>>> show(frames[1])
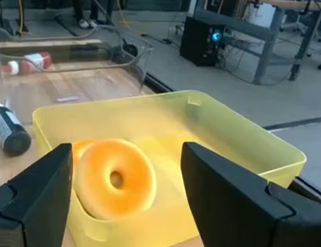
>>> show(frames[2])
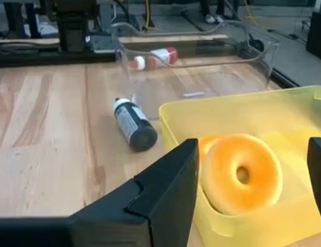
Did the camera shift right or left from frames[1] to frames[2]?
left
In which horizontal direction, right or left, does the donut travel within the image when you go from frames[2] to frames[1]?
left
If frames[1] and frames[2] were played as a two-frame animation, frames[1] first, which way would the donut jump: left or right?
right
